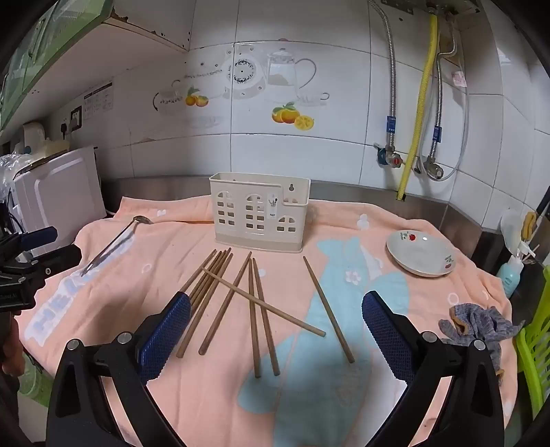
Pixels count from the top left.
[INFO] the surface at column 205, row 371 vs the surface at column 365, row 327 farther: the surface at column 365, row 327
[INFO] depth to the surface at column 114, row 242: 0.410 metres
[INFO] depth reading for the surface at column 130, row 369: 0.047 metres
